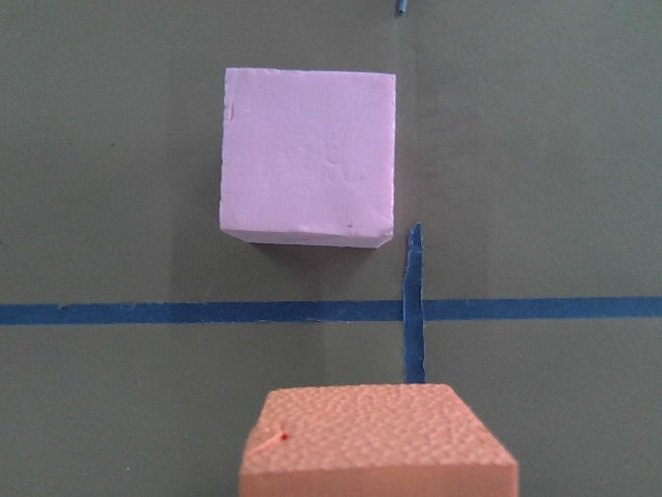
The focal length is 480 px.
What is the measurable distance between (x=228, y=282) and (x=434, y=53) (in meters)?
0.146

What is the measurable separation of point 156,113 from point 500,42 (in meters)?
0.167

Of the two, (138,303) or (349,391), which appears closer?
(349,391)

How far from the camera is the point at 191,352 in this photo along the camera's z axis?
0.219 m

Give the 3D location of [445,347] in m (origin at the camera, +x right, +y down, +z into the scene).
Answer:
(0.053, 0.044, 0.221)

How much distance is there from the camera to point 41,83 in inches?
8.90

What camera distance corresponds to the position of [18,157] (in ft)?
0.733

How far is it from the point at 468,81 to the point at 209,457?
212mm

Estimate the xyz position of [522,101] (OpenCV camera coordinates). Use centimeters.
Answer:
(9.2, -7.1, 22.9)

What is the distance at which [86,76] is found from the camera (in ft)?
0.744

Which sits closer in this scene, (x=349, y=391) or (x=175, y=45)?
(x=349, y=391)

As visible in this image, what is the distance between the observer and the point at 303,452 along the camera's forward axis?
10.1 centimetres

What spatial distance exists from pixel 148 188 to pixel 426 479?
0.595 feet

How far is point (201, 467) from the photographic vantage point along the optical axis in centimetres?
21.6

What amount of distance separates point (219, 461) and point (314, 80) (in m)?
0.168

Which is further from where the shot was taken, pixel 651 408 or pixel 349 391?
pixel 651 408

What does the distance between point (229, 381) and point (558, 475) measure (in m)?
0.156

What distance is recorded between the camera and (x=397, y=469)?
0.094m

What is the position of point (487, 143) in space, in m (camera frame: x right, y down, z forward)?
(0.074, -0.051, 0.228)

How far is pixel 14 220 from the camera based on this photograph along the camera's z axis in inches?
8.72

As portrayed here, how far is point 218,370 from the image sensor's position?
0.218 metres
